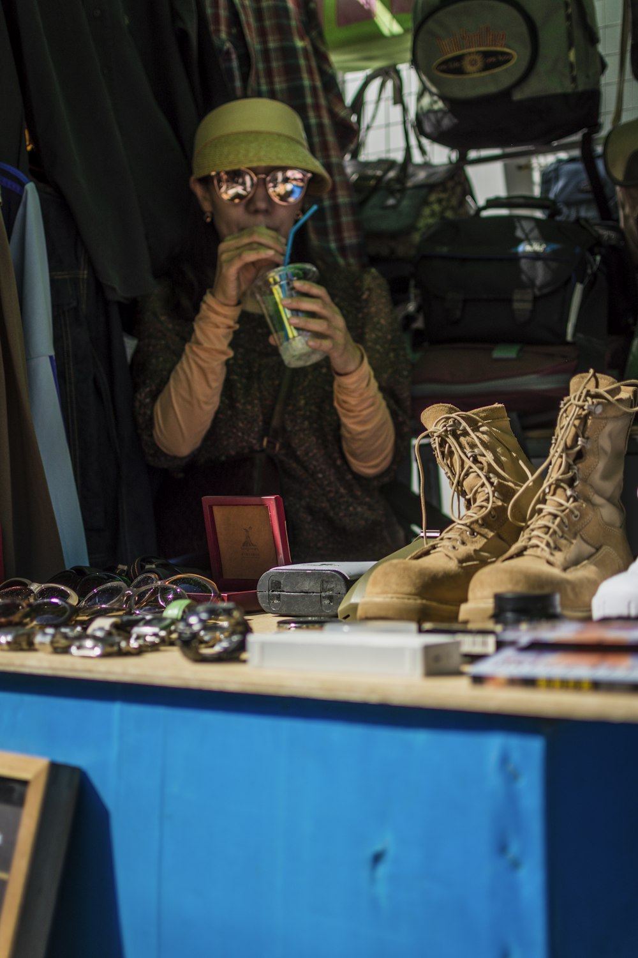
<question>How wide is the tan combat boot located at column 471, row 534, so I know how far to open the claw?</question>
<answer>11.3 centimetres</answer>
